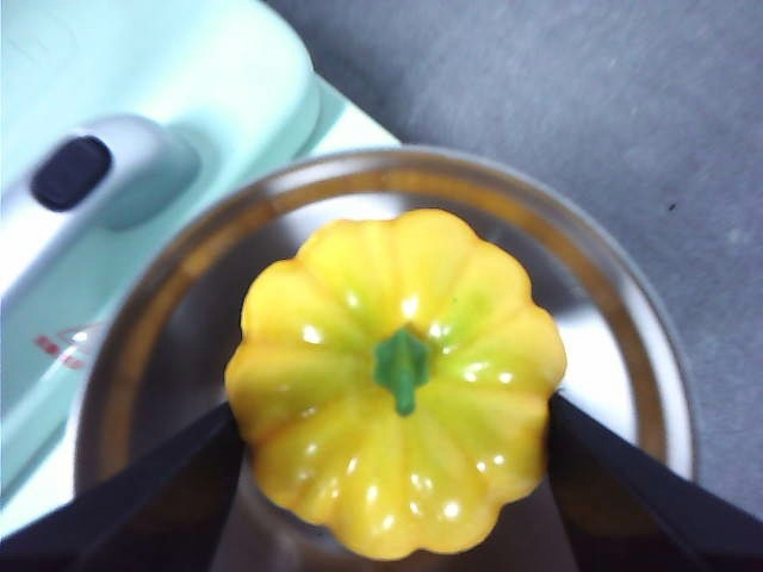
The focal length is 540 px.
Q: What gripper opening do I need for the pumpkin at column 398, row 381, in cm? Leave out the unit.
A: 6.6
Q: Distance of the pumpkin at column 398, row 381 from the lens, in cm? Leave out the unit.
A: 9.8
